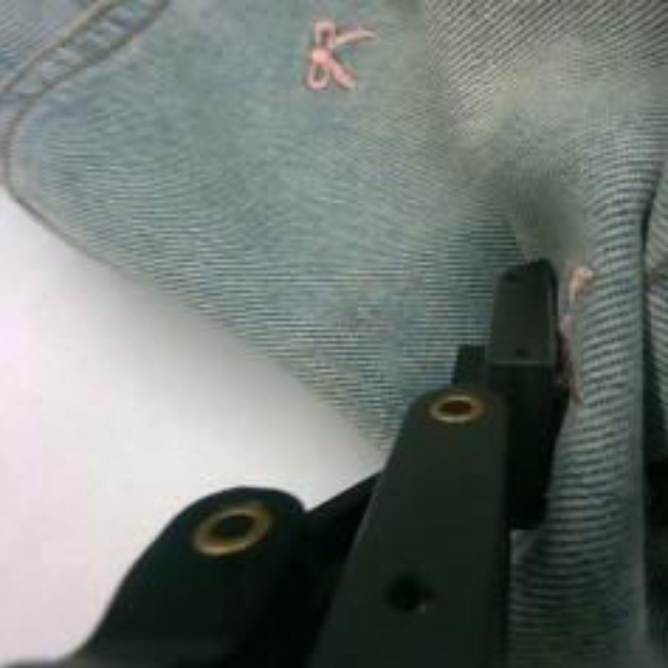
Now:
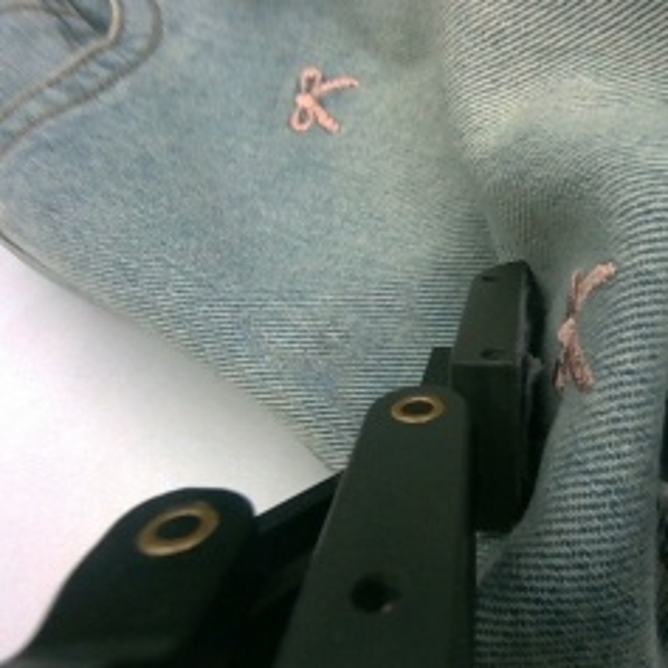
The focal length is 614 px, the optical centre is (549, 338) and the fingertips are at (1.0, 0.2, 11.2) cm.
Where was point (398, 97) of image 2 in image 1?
[416, 49]
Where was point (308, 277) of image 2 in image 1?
[335, 250]
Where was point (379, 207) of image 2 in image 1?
[402, 172]
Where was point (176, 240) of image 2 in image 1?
[200, 210]
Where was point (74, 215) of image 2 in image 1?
[96, 184]
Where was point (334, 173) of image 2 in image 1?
[354, 135]
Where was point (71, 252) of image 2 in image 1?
[95, 221]
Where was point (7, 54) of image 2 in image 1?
[17, 13]
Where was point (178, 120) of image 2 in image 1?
[194, 81]
